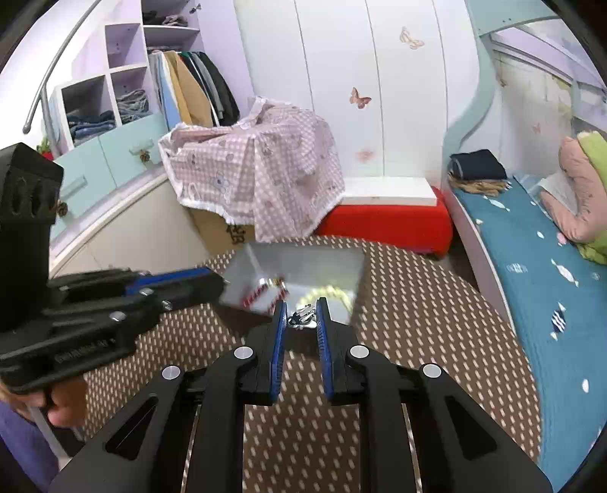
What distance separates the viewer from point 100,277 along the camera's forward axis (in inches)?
4.51

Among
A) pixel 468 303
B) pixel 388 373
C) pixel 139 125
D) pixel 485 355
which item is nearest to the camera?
pixel 388 373

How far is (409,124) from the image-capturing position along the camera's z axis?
111.7cm

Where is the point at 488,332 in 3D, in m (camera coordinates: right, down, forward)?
(0.208, 0.088, 0.184)

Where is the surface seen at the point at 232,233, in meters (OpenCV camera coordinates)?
(-0.288, -0.085, 0.994)

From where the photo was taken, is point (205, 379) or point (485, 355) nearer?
point (205, 379)

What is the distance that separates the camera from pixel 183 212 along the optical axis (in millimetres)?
953

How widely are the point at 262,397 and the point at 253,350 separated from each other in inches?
0.73

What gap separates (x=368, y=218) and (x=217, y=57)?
1354 millimetres

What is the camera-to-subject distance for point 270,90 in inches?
46.72

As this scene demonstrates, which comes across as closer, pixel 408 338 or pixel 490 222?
pixel 408 338

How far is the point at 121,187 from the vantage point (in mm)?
731

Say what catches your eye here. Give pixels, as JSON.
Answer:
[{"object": "silver clip earring", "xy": [302, 318]}]

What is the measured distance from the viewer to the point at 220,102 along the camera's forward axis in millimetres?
1084

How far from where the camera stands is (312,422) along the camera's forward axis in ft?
0.541

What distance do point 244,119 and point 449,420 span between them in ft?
4.716

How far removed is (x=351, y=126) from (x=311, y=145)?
41.5 centimetres

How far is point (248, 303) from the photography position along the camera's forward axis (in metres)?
0.290
